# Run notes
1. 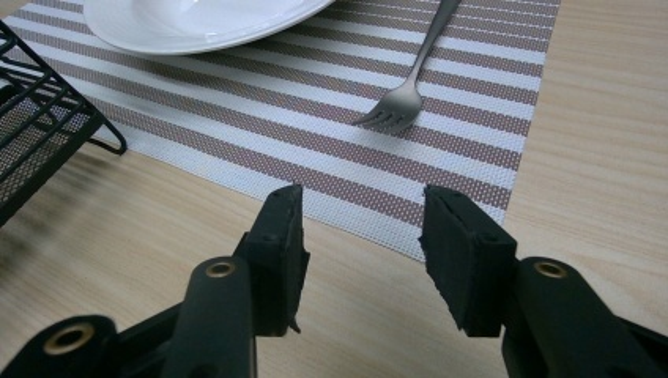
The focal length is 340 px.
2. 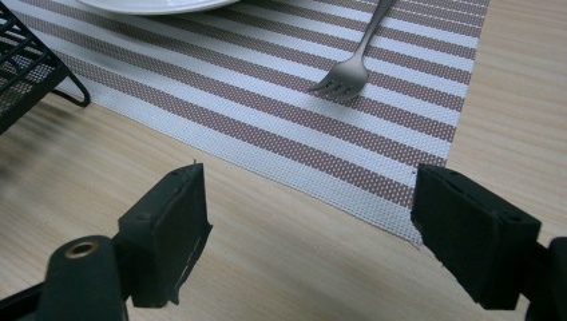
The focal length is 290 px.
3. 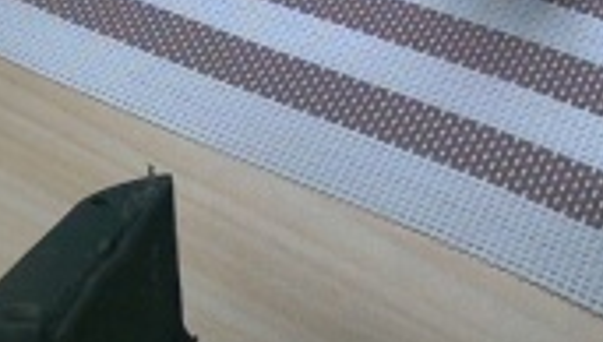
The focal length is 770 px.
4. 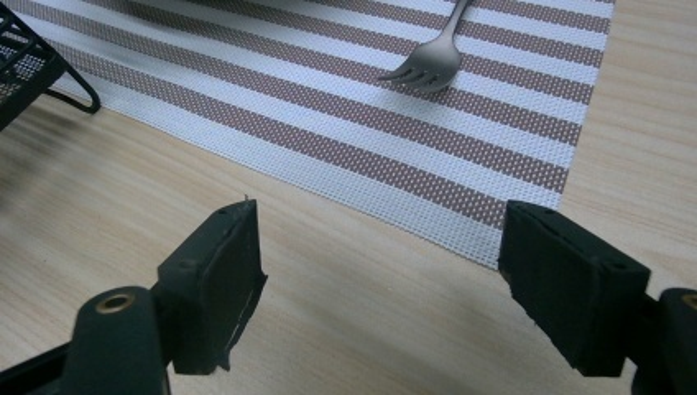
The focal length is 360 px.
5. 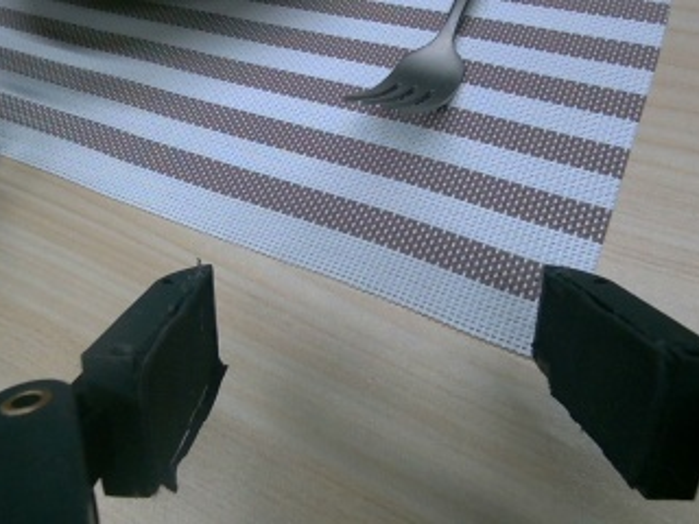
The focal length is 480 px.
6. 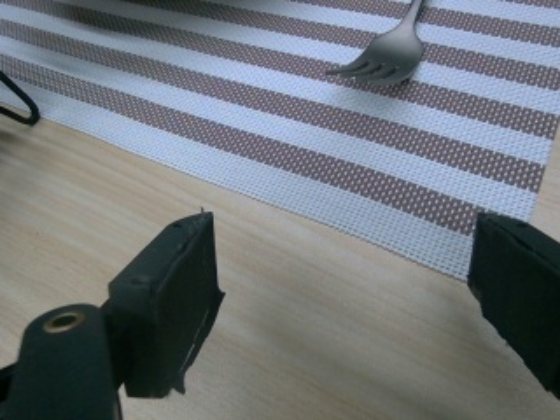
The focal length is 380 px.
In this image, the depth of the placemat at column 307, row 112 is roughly 15.3 cm.
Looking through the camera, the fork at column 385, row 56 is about 15.2 cm away.
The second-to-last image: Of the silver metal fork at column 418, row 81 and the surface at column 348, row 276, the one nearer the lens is the surface at column 348, row 276.
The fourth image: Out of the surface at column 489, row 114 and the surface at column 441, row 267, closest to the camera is the surface at column 441, row 267.
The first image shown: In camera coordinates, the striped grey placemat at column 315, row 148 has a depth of 18.6 cm.
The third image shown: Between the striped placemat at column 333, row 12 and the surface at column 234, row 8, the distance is 2.2 cm.
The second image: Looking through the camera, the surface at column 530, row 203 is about 13.4 cm away.
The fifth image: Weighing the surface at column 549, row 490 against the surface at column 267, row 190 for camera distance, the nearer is the surface at column 549, row 490.
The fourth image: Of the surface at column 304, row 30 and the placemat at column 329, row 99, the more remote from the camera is the surface at column 304, row 30.
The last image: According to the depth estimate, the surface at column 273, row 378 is 11.0 cm from the camera.
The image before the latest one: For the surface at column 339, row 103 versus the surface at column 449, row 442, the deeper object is the surface at column 339, row 103.
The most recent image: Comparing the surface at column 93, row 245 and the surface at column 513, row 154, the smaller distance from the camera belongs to the surface at column 513, row 154.
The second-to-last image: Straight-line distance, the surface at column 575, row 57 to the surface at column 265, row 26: 11.6 cm.
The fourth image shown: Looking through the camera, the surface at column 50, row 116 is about 17.8 cm away.
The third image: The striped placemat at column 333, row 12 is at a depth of 16.7 cm.
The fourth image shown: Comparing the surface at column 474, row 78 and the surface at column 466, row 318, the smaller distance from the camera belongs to the surface at column 466, row 318.
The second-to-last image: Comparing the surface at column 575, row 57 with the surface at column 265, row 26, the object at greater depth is the surface at column 265, row 26.
